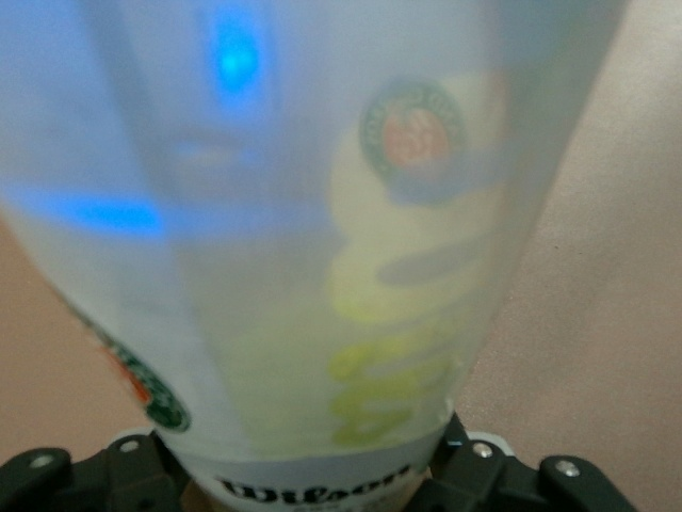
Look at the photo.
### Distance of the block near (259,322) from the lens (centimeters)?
not in the image

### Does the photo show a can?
yes

